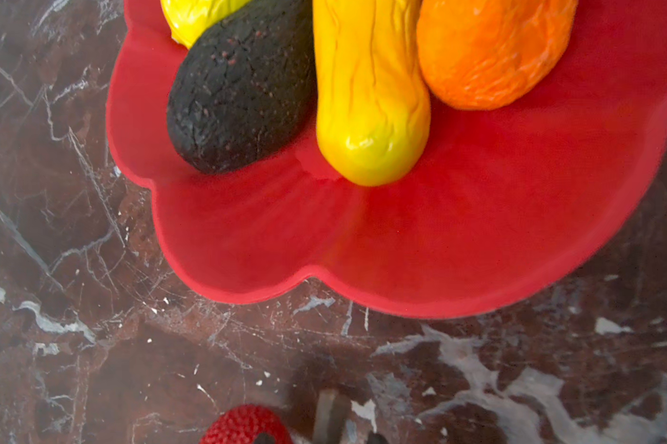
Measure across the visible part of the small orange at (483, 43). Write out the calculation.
Real size ≈ 4.5 cm
Opposite edges: (418, 43), (567, 43)
Apparent size = 567 − 418 = 149 px
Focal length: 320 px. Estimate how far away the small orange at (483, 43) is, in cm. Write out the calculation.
Depth = focal length × real size ÷ apparent size = 320 × 4.5 ÷ 149 = 9.7 cm
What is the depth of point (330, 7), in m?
0.118
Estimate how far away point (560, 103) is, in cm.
9.9
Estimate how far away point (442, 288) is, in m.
0.084
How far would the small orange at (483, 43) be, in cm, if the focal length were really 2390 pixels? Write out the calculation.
Depth = focal length × real size ÷ apparent size = 2390 × 4.5 ÷ 149 = 72.2 cm
